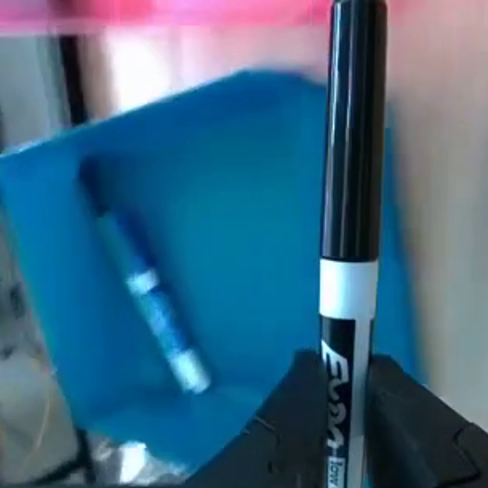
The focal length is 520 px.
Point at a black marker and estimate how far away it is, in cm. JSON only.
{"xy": [348, 208], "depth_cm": 8.9}
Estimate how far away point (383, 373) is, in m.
0.095
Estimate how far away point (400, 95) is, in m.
0.206
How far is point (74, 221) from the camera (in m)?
0.347
